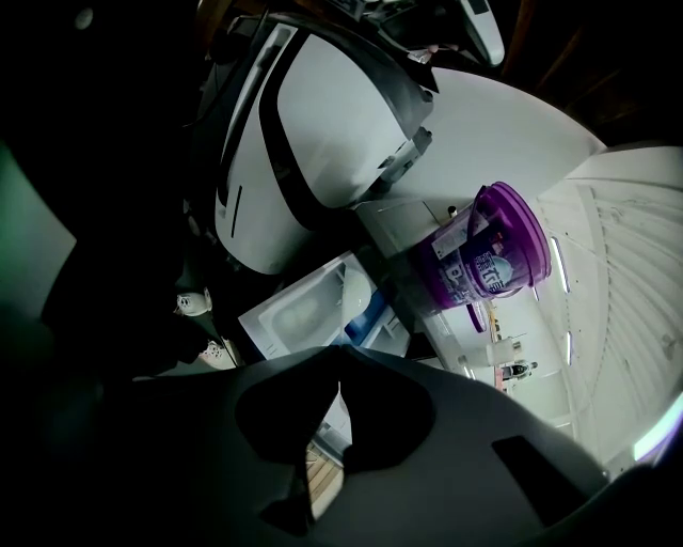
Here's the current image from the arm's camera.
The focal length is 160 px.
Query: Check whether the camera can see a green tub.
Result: no
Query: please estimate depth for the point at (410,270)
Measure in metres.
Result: 0.214
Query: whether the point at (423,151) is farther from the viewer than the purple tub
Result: yes
